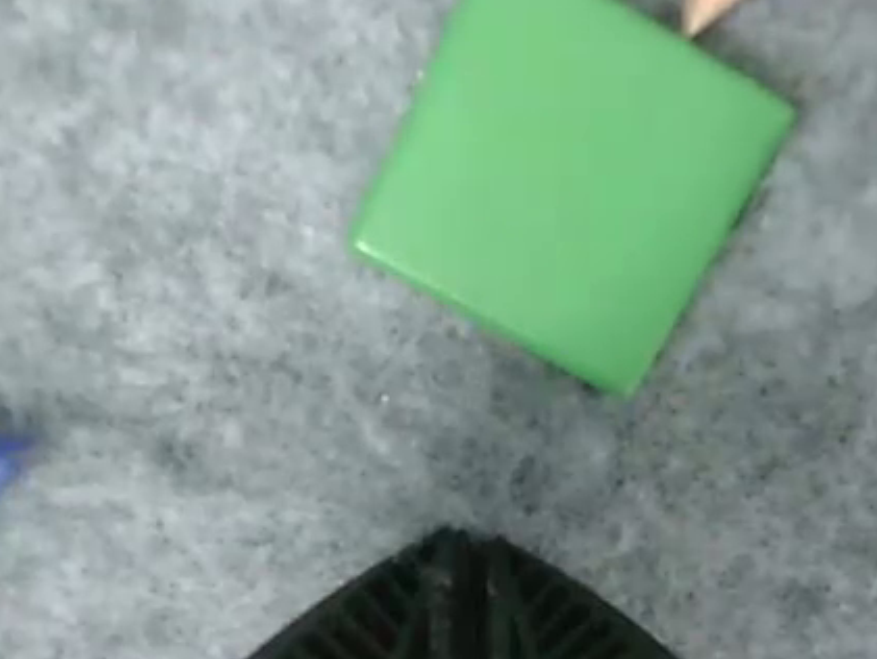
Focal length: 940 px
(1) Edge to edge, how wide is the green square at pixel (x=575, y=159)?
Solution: 3.5 centimetres.
